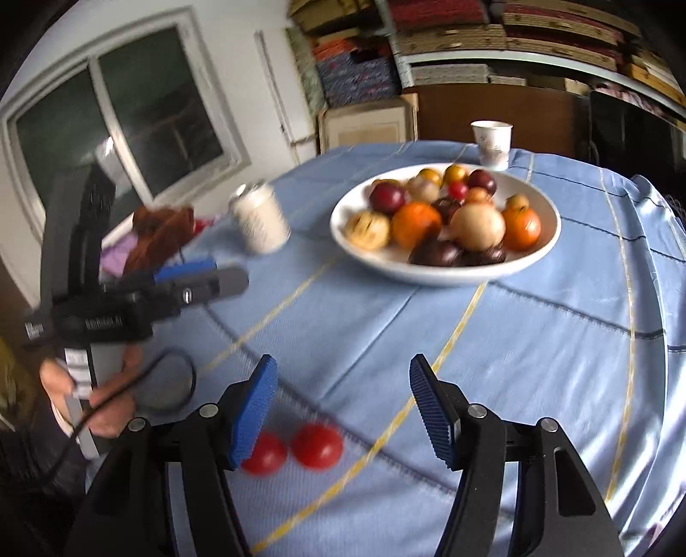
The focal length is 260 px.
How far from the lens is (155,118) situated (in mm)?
875

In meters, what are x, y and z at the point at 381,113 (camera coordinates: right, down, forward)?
(0.194, -0.949, 1.162)

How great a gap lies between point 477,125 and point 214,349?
52.8 cm

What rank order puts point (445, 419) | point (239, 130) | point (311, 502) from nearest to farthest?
point (445, 419) → point (311, 502) → point (239, 130)

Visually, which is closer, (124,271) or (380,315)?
(380,315)

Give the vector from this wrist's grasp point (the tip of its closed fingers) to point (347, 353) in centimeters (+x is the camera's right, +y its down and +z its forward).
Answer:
(0.1, 1.0, 6.9)

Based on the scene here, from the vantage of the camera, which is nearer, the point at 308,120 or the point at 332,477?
the point at 332,477

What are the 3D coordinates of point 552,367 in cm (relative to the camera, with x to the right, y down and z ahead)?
(14.6, 5.3, 13.8)

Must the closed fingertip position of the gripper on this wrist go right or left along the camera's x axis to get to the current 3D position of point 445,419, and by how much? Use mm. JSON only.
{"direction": "right", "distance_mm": 31}

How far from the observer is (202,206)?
1181 mm

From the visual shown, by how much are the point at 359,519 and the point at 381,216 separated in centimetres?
25.0

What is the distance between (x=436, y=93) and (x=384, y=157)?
85.8cm

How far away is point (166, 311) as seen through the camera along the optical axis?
0.360ft

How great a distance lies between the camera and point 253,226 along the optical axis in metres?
0.31

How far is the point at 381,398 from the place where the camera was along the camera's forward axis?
166mm

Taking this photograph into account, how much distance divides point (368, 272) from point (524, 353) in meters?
0.16

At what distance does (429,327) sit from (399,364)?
3.9cm

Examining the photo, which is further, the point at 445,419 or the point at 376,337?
the point at 376,337

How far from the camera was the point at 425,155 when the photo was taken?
491 mm

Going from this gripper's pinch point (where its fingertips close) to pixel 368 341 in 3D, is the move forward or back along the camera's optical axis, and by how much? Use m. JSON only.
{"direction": "forward", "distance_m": 0.072}

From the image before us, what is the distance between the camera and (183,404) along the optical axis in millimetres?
193

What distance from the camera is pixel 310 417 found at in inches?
6.57

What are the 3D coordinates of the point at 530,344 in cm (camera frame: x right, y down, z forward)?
(13.6, 3.8, 15.7)

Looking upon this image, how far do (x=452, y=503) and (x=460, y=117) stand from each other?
136.9cm

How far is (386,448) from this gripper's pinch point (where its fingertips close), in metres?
0.06

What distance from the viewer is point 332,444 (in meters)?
0.13

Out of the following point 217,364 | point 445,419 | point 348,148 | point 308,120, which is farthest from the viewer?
point 308,120
